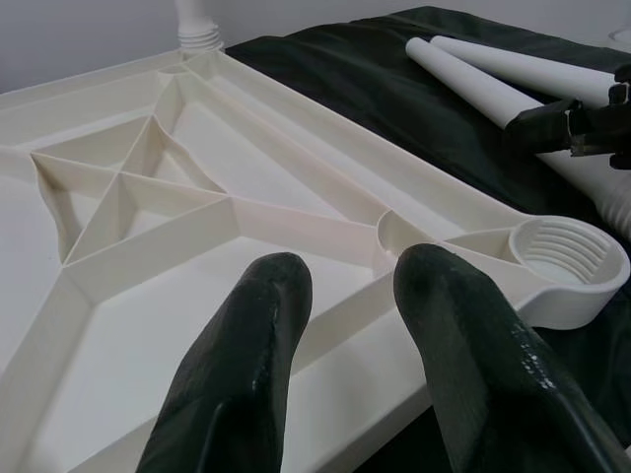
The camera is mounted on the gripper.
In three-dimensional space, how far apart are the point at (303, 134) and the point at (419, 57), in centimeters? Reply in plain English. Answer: Straight-line distance, the point at (303, 134) to the point at (419, 57): 23.4 cm.
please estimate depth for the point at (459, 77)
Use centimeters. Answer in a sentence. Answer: The point at (459, 77) lies at roughly 41.3 cm from the camera.
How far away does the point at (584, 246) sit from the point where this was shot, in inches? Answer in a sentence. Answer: The distance between the lens and the point at (584, 246) is 8.3 in.
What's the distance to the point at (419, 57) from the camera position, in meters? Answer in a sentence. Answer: The depth of the point at (419, 57) is 0.492 m.
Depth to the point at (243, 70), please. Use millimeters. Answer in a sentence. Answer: The camera is separated from the point at (243, 70) by 447 mm.
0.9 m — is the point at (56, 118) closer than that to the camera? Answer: Yes
